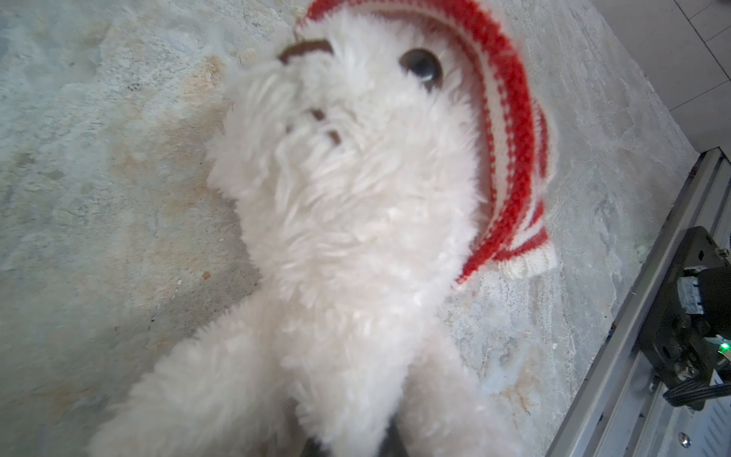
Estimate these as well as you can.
Is it the case that the spot at pixel <146, 182> lies farther from the camera than the spot at pixel <69, 377>?
Answer: Yes.
How far into the scene is the spot at pixel <334, 371>, counting from the camera?
Answer: 64 mm.
Check whether the distance from the camera to the spot at pixel <397, 80> exceeds 40 mm.
Answer: Yes.
Which of the spot at pixel <402, 114> and the spot at pixel <126, 180> is the camera farther from?
Answer: The spot at pixel <126, 180>.
How far does the camera sit from the spot at pixel <512, 124>?
Answer: 82 mm.
Q: distance between the spot at pixel <334, 371> and the spot at pixel <69, 377>?
Answer: 126 mm.
